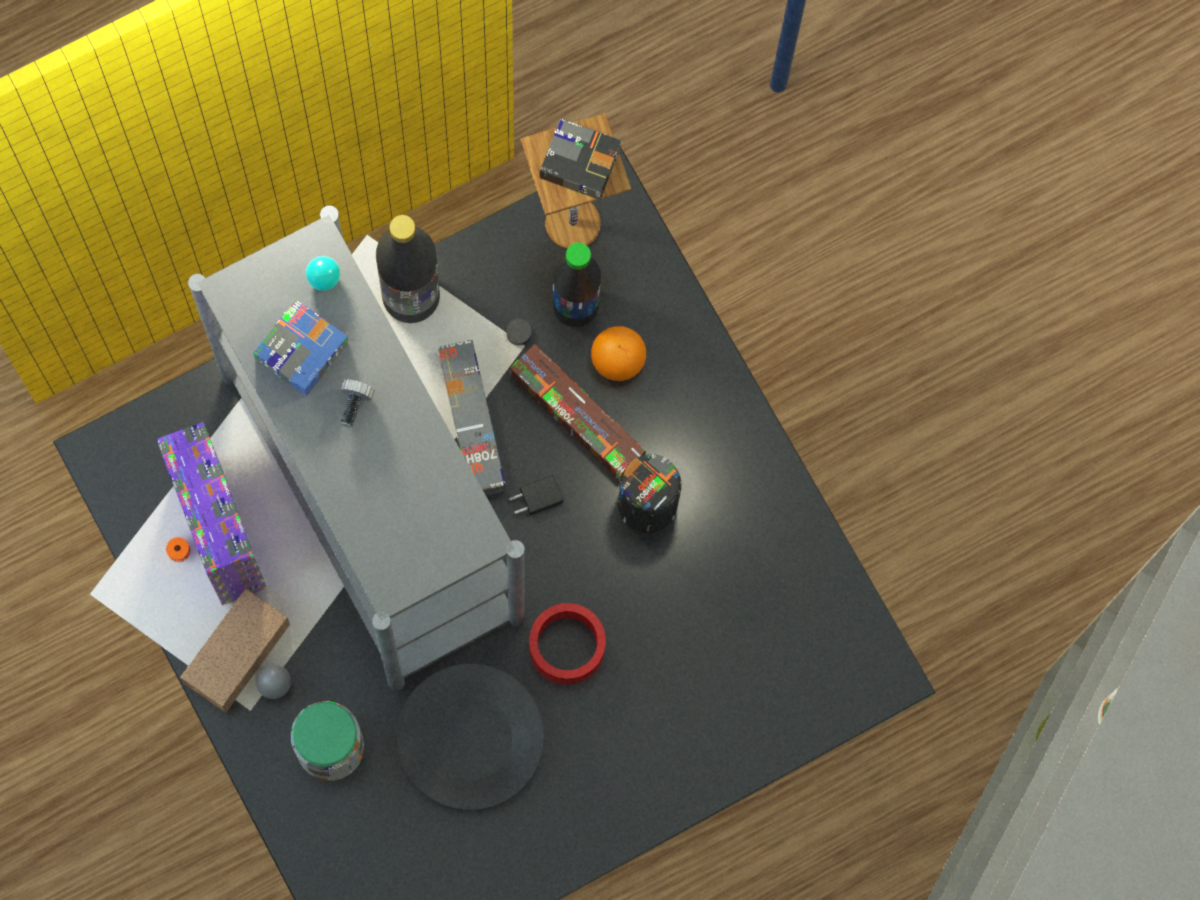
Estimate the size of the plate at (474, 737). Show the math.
Actual size: about 18.4 cm
Edges: (397, 737), (543, 737)
Size in pixels = 543 - 397 = 146 px
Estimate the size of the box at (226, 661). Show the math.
Actual size: about 14.0 cm
Edges: (202, 695), (268, 605)
Size in pixels = sqrt((268 - 202)^2 + (695 - 605)^2) = 112 px
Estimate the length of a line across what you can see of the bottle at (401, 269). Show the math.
Actual size: about 7.2 cm
Edges: (378, 272), (436, 265)
Size in pixels = sqrt((436 - 378)^2 + (272 - 265)^2) = 58 px
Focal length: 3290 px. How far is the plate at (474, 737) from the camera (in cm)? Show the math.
Depth = focal length * actual size / size in pixels = 3290 * 18.4 / 146 = 414.6 cm
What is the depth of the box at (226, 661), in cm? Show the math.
Depth = focal length * actual size / size in pixels = 3290 * 14.0 / 112 = 411.2 cm
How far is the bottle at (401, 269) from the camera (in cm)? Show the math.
Depth = focal length * actual size / size in pixels = 3290 * 7.2 / 58 = 408.4 cm
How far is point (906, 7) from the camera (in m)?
5.372
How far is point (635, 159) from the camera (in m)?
5.302
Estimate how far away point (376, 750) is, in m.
4.155
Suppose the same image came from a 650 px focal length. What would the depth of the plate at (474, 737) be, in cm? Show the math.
Depth = focal length * actual size / size in pixels = 650 * 18.4 / 146 = 81.9 cm
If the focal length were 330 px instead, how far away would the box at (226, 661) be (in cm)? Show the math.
Depth = focal length * actual size / size in pixels = 330 * 14.0 / 112 = 41.2 cm
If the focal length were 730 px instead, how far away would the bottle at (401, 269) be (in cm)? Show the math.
Depth = focal length * actual size / size in pixels = 730 * 7.2 / 58 = 90.6 cm
